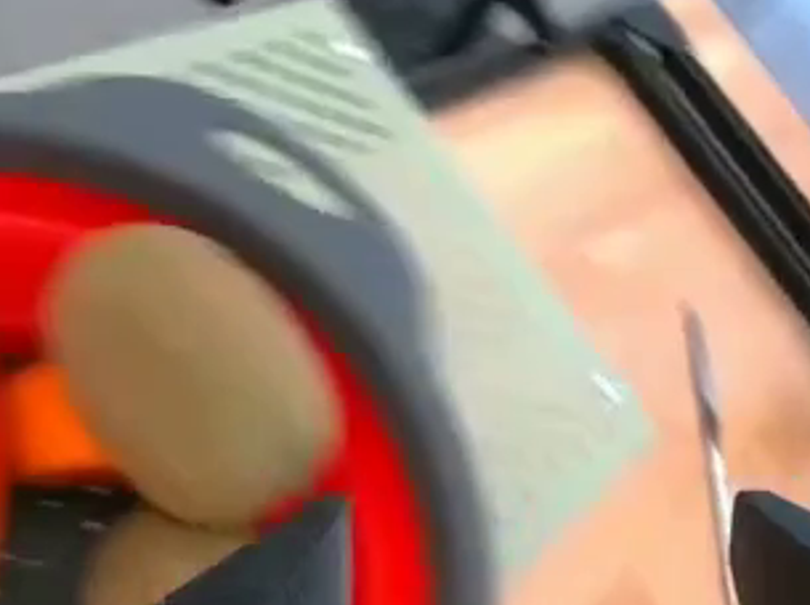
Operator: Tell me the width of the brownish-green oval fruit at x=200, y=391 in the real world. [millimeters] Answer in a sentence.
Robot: The estimated width of the brownish-green oval fruit at x=200, y=391 is 49 mm.
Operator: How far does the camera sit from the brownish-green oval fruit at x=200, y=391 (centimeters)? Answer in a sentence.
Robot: The distance between the lens and the brownish-green oval fruit at x=200, y=391 is 17.8 cm.
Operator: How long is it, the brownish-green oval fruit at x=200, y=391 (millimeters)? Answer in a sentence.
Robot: The true length of the brownish-green oval fruit at x=200, y=391, not its pixel size, is 70 mm.
